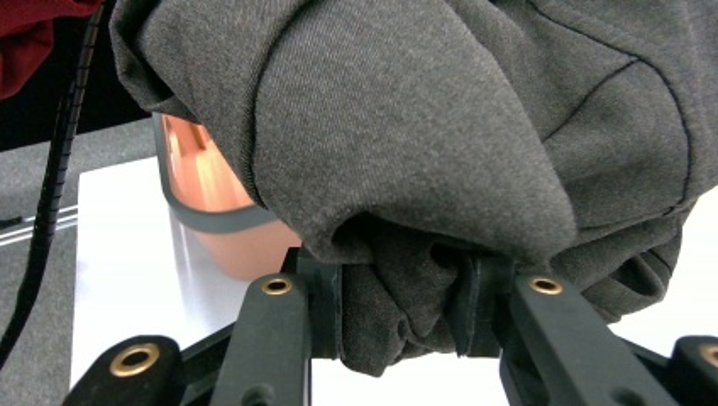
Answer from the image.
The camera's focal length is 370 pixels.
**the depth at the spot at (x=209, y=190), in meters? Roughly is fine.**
0.33 meters

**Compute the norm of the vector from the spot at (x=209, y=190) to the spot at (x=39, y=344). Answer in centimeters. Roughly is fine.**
91 centimeters

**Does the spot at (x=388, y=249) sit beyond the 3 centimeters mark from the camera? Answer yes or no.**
yes

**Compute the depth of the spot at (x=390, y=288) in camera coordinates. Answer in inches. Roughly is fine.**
3 inches

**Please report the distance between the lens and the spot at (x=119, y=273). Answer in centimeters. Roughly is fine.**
28 centimeters

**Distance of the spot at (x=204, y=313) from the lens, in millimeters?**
257 millimeters

